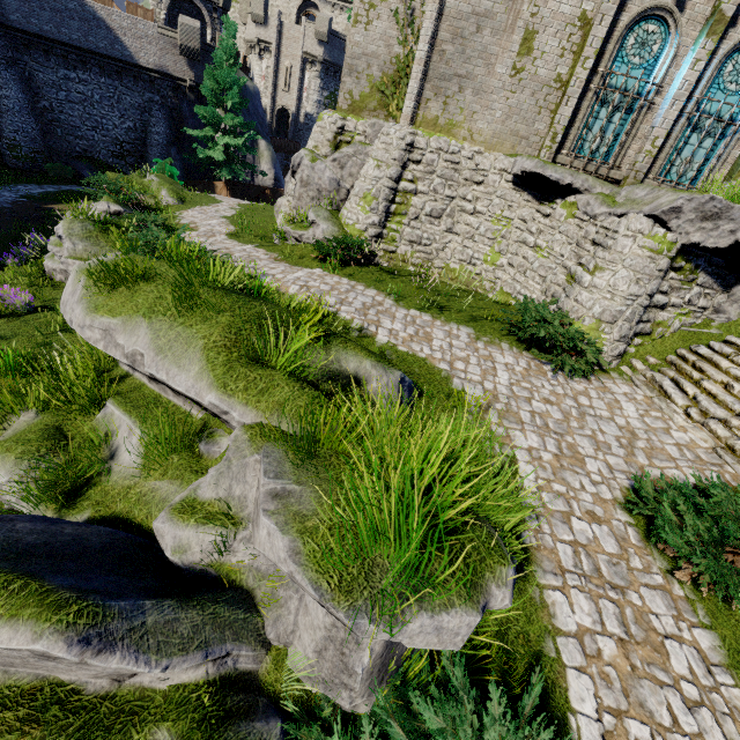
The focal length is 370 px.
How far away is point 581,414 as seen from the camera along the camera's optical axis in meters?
7.52

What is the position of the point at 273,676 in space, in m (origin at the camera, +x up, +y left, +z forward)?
(-2.52, 0.79, 3.04)

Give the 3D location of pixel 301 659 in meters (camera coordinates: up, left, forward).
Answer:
(-2.35, 0.56, 3.00)

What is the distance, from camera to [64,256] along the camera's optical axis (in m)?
10.4

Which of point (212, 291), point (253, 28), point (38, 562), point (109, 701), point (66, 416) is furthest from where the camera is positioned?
point (253, 28)

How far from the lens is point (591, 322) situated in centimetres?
925

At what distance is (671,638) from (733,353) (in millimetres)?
7754

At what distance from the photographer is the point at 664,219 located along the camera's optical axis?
8.52 metres

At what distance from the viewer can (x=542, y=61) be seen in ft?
37.7

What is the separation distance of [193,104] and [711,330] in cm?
3493

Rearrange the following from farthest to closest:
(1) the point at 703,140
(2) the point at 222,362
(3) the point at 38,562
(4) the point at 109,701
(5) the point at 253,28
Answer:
(5) the point at 253,28 > (1) the point at 703,140 > (2) the point at 222,362 > (3) the point at 38,562 > (4) the point at 109,701

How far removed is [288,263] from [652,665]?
474 inches

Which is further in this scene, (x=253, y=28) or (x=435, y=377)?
(x=253, y=28)

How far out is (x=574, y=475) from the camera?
19.6ft

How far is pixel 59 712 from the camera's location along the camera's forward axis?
2.45 metres

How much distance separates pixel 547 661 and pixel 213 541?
11.4 ft

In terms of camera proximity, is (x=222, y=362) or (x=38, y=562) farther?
(x=222, y=362)

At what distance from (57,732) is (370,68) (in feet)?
61.9

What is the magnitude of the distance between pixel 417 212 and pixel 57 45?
29012 millimetres

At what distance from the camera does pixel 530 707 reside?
293 cm

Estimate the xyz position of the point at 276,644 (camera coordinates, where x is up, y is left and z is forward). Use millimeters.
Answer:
(-2358, 799, 3178)

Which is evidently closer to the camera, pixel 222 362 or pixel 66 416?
pixel 222 362

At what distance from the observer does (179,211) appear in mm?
17234
